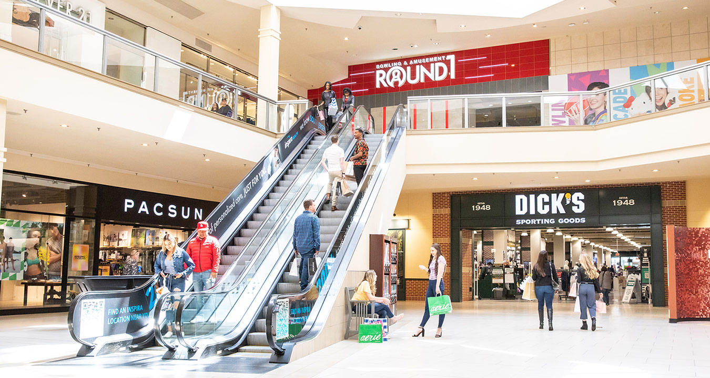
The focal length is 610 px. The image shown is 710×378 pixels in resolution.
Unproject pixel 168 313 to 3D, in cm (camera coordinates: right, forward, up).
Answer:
(-216, 709, -144)

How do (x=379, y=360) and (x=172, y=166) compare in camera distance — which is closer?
(x=379, y=360)

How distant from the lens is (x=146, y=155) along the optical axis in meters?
14.0

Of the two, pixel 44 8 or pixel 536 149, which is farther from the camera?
pixel 536 149

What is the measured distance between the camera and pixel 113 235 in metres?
16.3

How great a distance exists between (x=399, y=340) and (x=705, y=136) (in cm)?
855

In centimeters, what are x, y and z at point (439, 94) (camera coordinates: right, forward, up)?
(301, 2183, 338)

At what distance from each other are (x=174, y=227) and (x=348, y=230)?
385 inches

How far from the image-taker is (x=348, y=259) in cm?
941

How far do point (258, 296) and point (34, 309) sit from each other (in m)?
8.03

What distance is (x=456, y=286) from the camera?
805 inches

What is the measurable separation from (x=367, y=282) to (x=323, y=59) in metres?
15.2

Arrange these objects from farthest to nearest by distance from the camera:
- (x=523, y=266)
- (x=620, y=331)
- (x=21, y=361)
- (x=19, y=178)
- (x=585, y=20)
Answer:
(x=523, y=266)
(x=585, y=20)
(x=19, y=178)
(x=620, y=331)
(x=21, y=361)

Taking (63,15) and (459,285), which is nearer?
(63,15)

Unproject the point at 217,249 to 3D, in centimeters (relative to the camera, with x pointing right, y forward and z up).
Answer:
(-198, 885, -87)

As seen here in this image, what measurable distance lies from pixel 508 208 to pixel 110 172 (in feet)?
39.8

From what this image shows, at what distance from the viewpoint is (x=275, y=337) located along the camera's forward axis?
6.87 m

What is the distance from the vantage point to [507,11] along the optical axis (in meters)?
18.4

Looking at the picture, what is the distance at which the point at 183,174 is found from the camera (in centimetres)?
1720

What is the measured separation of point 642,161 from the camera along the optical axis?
1466 cm

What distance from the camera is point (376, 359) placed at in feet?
23.8

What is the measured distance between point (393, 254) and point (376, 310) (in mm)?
2640

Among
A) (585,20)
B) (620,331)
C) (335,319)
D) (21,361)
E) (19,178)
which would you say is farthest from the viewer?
(585,20)
